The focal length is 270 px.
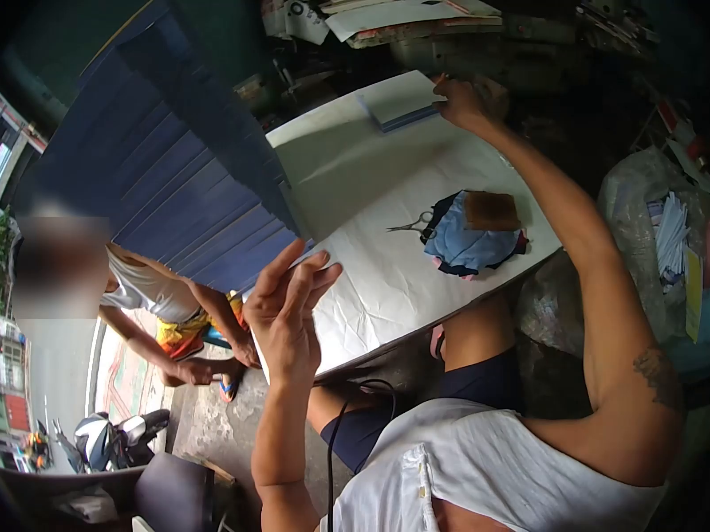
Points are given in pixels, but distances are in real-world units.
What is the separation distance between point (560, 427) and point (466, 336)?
305 mm

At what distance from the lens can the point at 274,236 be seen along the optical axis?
0.39 metres

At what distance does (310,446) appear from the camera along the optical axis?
1.00m

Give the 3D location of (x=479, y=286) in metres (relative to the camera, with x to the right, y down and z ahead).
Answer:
(0.196, 0.033, 0.395)

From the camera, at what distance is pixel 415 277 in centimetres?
42.3

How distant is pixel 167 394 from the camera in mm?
1798

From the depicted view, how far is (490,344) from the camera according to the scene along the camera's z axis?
0.44 m

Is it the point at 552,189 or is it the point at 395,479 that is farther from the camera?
the point at 552,189

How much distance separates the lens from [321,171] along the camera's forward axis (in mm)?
541

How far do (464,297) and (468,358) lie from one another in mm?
152

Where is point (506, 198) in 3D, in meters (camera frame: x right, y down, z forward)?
(0.255, -0.115, 0.397)

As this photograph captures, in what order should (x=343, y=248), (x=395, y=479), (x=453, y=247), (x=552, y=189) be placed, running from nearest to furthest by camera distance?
(x=395, y=479), (x=552, y=189), (x=453, y=247), (x=343, y=248)

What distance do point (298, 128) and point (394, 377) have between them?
3.237ft

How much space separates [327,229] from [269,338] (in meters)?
0.28

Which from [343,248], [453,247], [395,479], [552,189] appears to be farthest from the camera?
[343,248]

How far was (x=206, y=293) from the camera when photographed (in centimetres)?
66.3

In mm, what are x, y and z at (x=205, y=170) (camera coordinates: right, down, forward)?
(-155, -99, 238)

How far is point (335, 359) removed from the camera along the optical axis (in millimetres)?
413

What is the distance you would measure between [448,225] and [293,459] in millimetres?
435

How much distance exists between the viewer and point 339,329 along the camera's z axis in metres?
0.43

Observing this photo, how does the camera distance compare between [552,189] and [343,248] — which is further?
[343,248]

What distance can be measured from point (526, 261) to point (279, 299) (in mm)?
377
